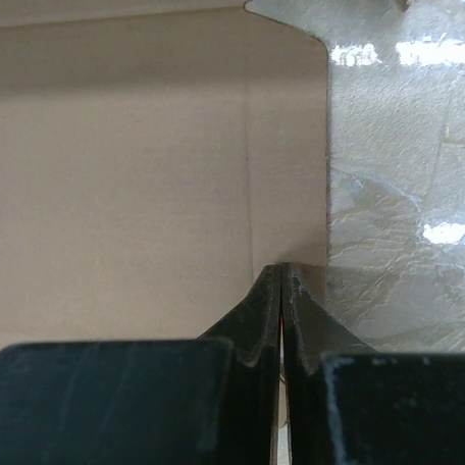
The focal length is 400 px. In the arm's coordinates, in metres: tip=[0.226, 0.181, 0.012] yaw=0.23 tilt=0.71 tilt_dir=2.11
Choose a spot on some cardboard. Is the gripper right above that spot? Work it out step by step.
Cardboard: at (135, 159)
Spot straight below the gripper: (284, 271)
Offset right in the picture ≈ -0.059 m
Offset up in the picture ≈ 0.042 m
Picture right, in the arm's axes = (cos(yaw), sin(yaw)) = (cos(0.23), sin(0.23)) = (0.974, 0.228)
Picture up, in the arm's axes = (-sin(yaw), cos(yaw)) = (-0.228, 0.974)
Move = offset right × picture right + offset up × picture up = -0.059 × (0.974, 0.228) + 0.042 × (-0.228, 0.974) = (-0.067, 0.027) m
New position = tip + move = (0.226, 0.181) + (-0.067, 0.027) = (0.159, 0.208) m
Distance to move = √((-0.067)² + 0.027²) = 0.072 m
Lined up (within 0.02 m)? 0.072 ≥ 0.02, so no
